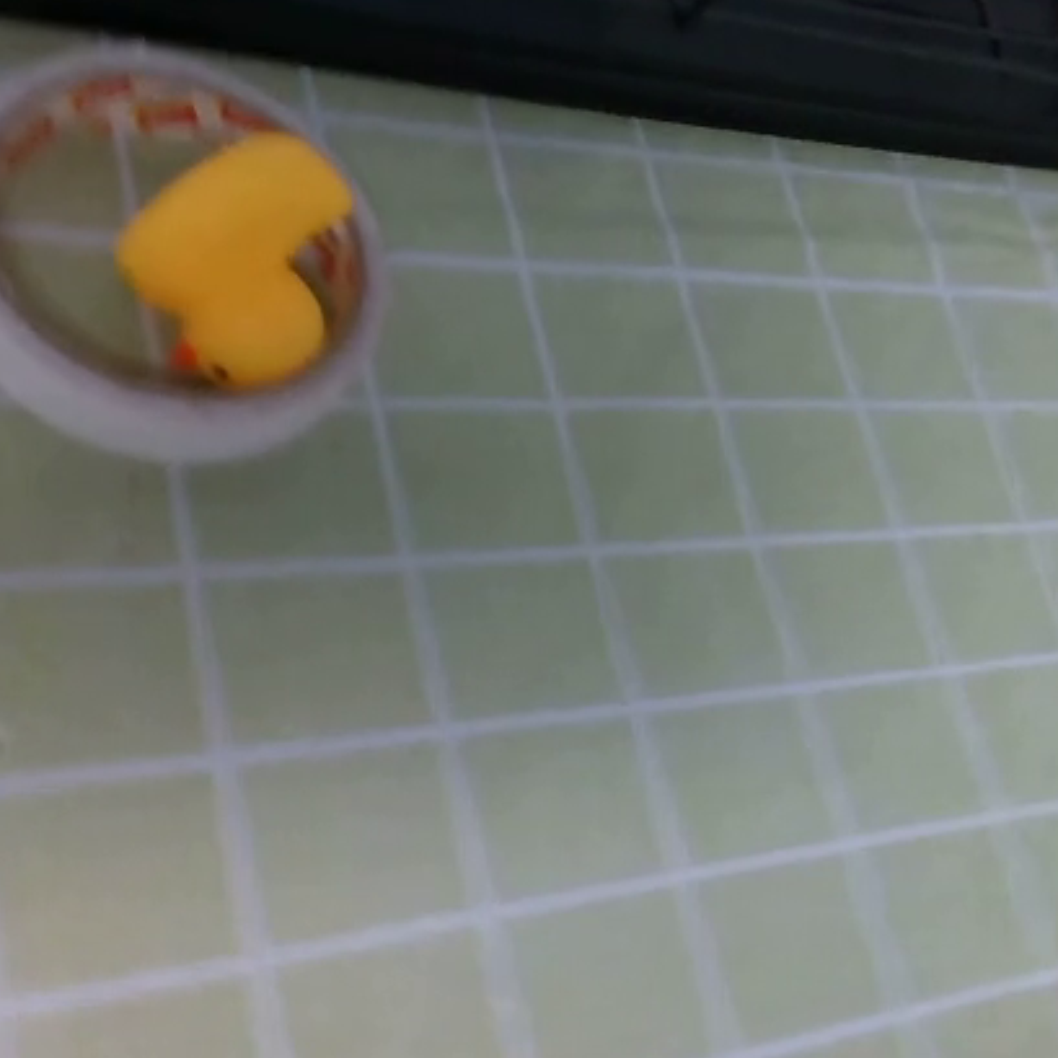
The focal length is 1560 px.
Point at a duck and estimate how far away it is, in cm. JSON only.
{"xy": [231, 254], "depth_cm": 32.9}
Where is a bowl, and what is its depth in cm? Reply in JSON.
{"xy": [11, 345], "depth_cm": 31.6}
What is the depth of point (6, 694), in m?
0.302
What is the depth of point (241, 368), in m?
0.338
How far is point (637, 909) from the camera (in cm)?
34.2
